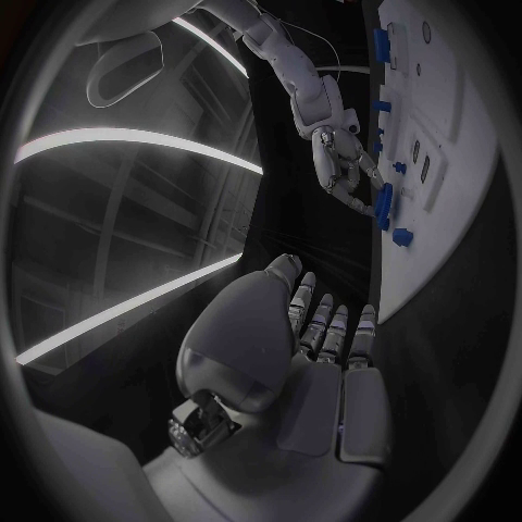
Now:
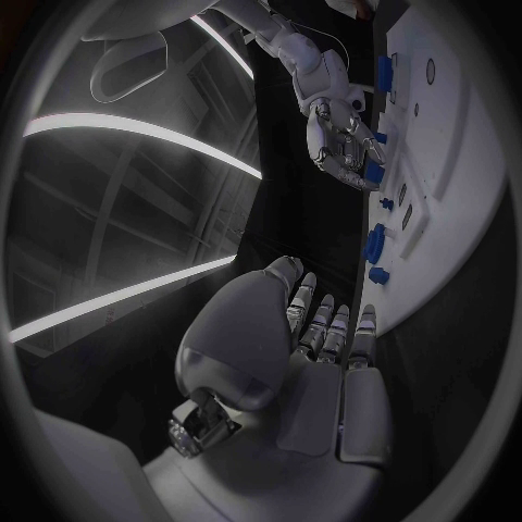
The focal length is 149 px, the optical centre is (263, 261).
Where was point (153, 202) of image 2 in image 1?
[156, 209]
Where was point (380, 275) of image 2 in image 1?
[403, 236]
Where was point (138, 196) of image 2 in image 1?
[140, 205]
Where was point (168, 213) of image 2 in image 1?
[171, 219]
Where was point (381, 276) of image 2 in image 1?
[404, 237]
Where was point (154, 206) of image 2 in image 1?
[157, 213]
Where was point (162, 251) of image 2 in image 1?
[168, 257]
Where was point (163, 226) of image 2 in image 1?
[168, 232]
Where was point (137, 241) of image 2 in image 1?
[143, 250]
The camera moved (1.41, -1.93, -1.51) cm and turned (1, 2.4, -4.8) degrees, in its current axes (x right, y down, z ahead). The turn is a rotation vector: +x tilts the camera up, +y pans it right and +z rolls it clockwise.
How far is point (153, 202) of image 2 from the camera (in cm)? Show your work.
In image 1: (156, 209)
Lens distortion: too large to triangulate
Depth by eye ≈ 168.6 cm
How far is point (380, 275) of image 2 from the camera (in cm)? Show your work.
In image 1: (403, 236)
Lens distortion: too large to triangulate
Depth by eye ≈ 13.3 cm
